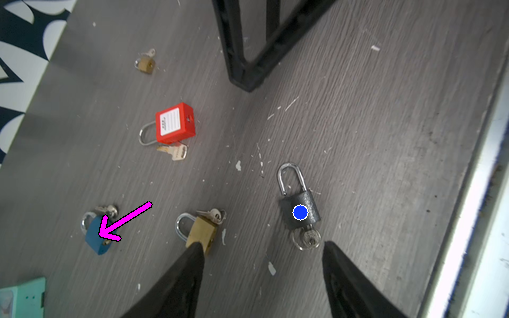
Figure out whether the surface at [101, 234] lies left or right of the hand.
left
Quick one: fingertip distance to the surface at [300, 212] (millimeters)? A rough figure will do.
82 millimeters
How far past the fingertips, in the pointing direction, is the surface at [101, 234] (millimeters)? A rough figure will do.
110 millimeters
